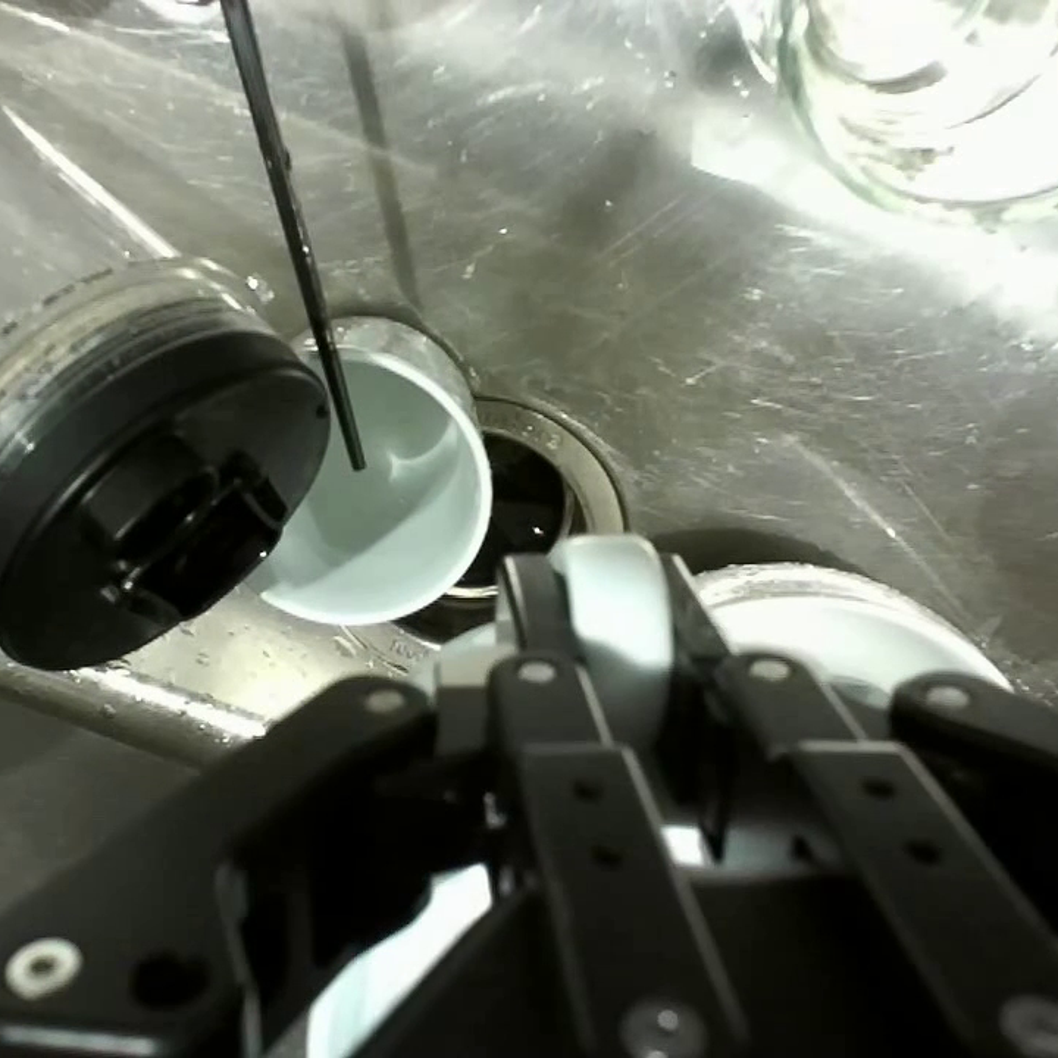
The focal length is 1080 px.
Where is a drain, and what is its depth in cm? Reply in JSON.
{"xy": [557, 501], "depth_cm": 38.8}
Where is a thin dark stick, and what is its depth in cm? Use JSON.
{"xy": [290, 222], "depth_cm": 28.0}
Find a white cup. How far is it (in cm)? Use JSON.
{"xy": [381, 538], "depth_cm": 35.1}
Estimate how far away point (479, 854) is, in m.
0.12
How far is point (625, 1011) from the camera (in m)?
0.07
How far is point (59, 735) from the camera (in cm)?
41.3
